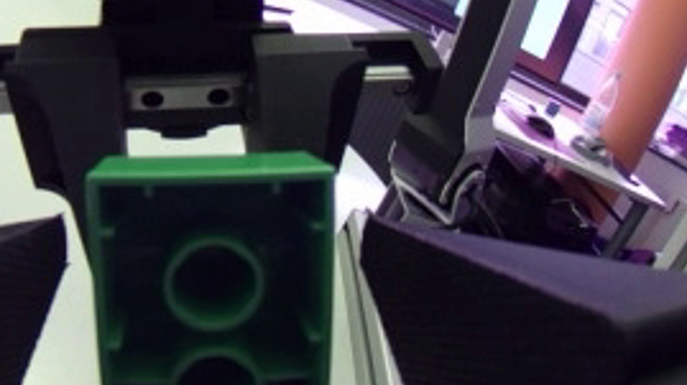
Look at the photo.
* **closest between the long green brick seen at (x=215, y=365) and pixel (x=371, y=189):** long green brick seen at (x=215, y=365)
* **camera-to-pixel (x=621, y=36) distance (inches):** 81
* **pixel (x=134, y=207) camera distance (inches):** 3
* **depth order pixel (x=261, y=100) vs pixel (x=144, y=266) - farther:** pixel (x=261, y=100)
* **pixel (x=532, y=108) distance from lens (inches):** 78
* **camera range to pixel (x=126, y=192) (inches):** 3
